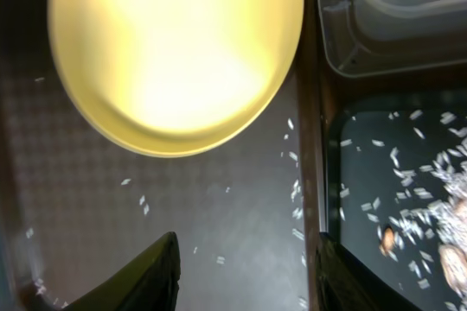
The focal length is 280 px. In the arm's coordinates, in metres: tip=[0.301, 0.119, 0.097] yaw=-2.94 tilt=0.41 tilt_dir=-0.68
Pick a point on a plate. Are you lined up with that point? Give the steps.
Plate: pixel (172, 66)
Where the gripper would land: (285, 186)
Offset right in the image ≈ -0.083 m
Offset up in the image ≈ 0.086 m
Image right, in the arm's axes = (cos(yaw), sin(yaw)) = (cos(-2.94), sin(-2.94)) = (-0.980, -0.200)
Image up, in the arm's axes = (-sin(yaw), cos(yaw)) = (0.200, -0.980)
Move = offset right × image right + offset up × image up = -0.083 × (-0.980, -0.200) + 0.086 × (0.200, -0.980) = (0.099, -0.068) m
New position = tip + move = (0.301, 0.119) + (0.099, -0.068) = (0.400, 0.051) m
Distance to move = √(0.099² + (-0.068)²) = 0.120 m
Lined up (within 0.02 m)? 0.120 ≥ 0.02, so no
